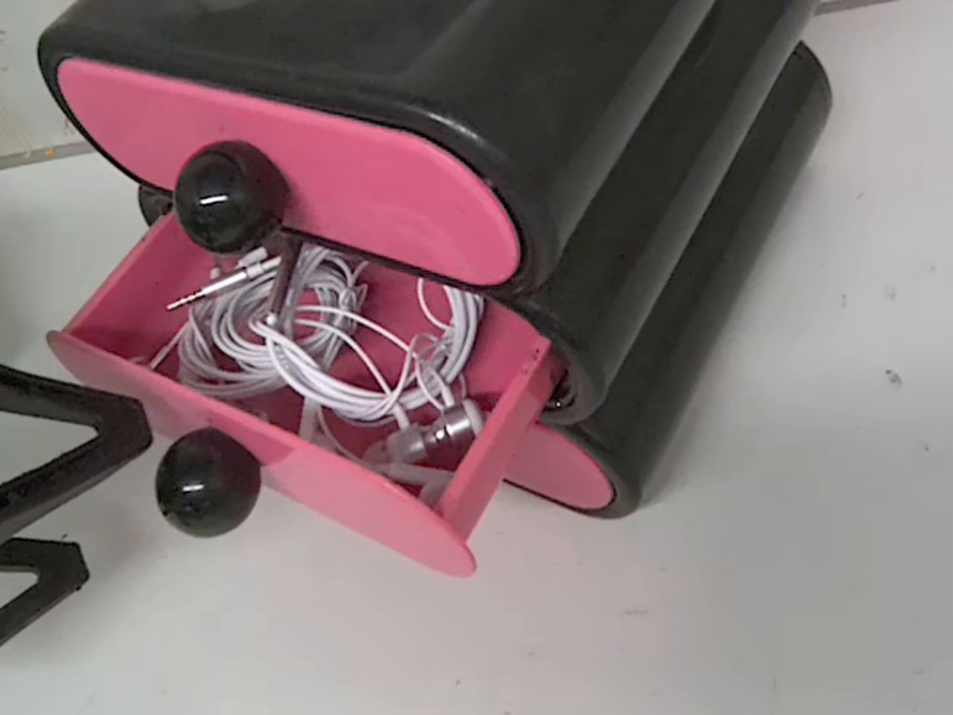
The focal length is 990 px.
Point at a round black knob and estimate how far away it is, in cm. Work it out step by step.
Pixel: (233, 189)
Edge pixels: (190, 238), (268, 159)
Size in the image = √((268 − 190)² + (238 − 159)²) = 111 px
True size ≈ 3.0 cm
Distance = focal length × true size ÷ size in the image = 990 × 3.0 ÷ 111 = 26.8 cm
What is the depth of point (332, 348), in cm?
32.8
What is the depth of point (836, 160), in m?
0.437
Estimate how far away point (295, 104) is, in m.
0.255
